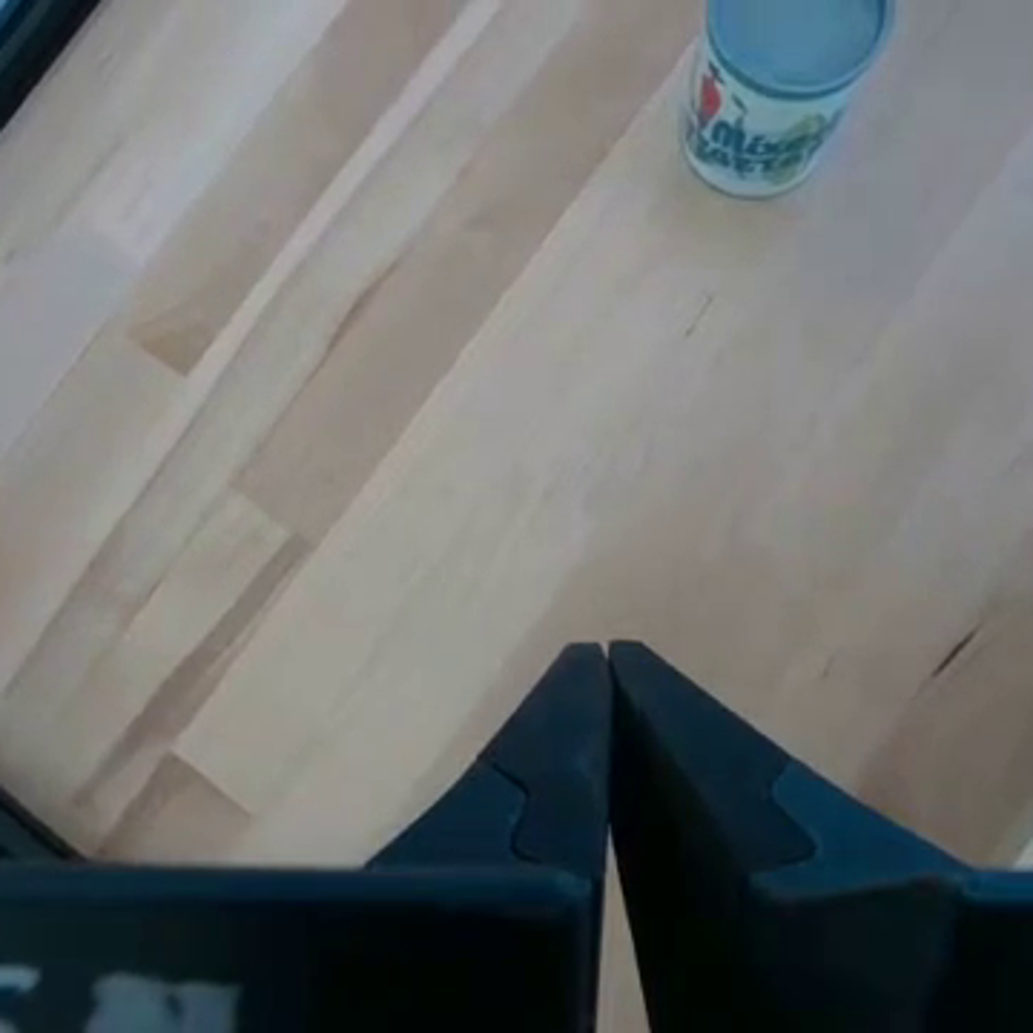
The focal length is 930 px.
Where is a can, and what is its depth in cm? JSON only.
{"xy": [784, 55], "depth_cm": 32.6}
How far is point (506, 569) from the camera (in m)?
0.395
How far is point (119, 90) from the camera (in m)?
0.428
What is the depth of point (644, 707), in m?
0.087
